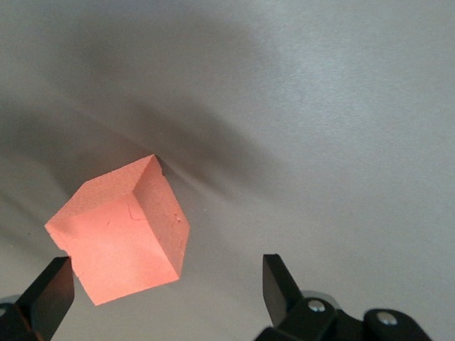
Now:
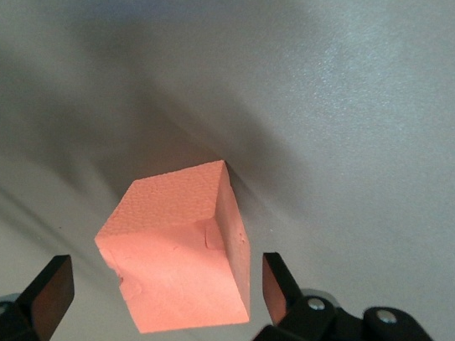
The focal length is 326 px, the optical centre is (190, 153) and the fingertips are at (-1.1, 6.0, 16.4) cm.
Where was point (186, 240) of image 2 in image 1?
[115, 215]
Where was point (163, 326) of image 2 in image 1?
[113, 295]
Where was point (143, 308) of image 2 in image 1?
[94, 282]
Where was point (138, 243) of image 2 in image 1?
[79, 224]
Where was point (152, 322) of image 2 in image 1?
[104, 294]
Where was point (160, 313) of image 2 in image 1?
[108, 284]
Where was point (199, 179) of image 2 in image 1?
[131, 171]
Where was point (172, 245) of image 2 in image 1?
[105, 221]
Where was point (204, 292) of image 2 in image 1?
[138, 258]
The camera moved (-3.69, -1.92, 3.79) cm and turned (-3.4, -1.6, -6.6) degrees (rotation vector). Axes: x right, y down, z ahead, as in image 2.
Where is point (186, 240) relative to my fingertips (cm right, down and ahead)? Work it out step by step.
Match in image 1: (115, 215)
Lens distortion: small
Corrected for the turn = (115, 215) rotated by (3.4, 1.6, 6.6) degrees = (120, 187)
Disparity in x = 120 − 186 = -66 px
Pixels from centre = 120 − 190 = -70 px
Depth = (focal length × move right − pixels from centre × move ahead) / disparity = (326 × (-3.69) − (-70) × 3.79) / (-66) = (-1202.94 − (-265.3)) / (-66) = -937.64 / (-66) = 14.2 cm
Right of the camera = (x − centre x) × depth / focal length = (186 − 190) × 14.2 / 326 = -0.2 cm
Down from the camera = (y − centre y) × depth / focal length = (240 − 153) × 14.2 / 326 = 3.8 cm
From the fingertips = (right, down, depth) − fingertips = (-0.2, 3.8, 14.2) − (-1.1, 6.0, 16.4) = (0.9, -2.2, -2.2) cm
Is that point where the fingertips would close? no
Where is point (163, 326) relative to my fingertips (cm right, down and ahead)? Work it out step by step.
Match in image 1: (113, 295)
Lens distortion: small
Corrected for the turn = (113, 295) rotated by (3.4, 1.6, 6.6) degrees = (110, 263)
Disparity in y = 263 − 326 = -63 px
Pixels from centre = 263 − 153 = 110 px
Depth = (focal length × move down − pixels from centre × move ahead) / disparity = (326 × (-1.92) − 110 × 3.79) / (-63) = (-625.92 − 416.9) / (-63) = -1042.82 / (-63) = 16.6 cm
Right of the camera = (x − centre x) × depth / focal length = (163 − 190) × 16.6 / 326 = -1.4 cm
Down from the camera = (y − centre y) × depth / focal length = (326 − 153) × 16.6 / 326 = 8.8 cm
From the fingertips = (right, down, depth) − fingertips = (-1.4, 8.8, 16.6) − (-1.1, 6.0, 16.4) = (-0.3, 2.8, 0.2) cm
Is that point where the fingertips would close? no
